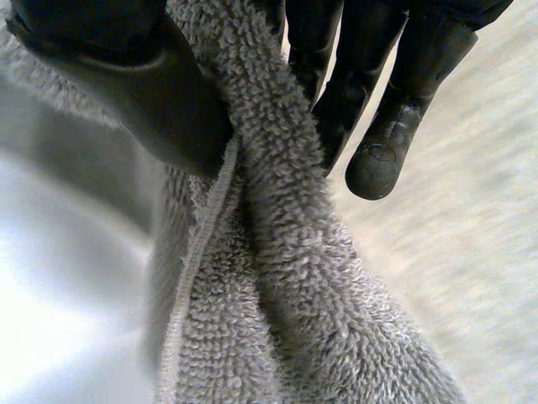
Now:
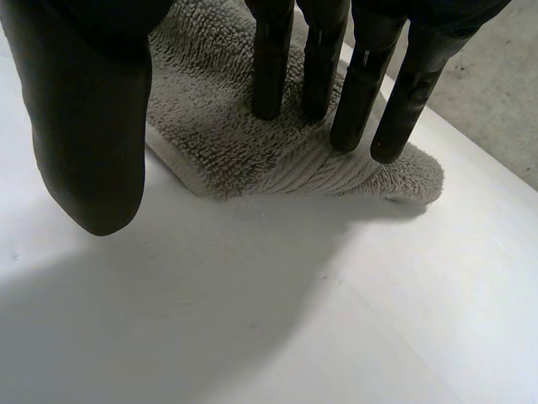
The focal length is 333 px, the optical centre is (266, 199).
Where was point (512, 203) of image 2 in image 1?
out of view
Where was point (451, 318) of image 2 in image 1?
out of view
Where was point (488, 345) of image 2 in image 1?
out of view
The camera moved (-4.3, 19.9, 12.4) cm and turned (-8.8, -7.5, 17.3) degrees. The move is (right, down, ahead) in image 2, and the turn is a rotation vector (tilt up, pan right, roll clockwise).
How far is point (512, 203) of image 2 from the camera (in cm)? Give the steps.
Match in image 1: out of view, so can't triangulate
Depth by eye: about 38.9 cm
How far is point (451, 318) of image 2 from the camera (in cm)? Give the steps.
Match in image 1: out of view, so can't triangulate
Depth by eye: about 17.7 cm
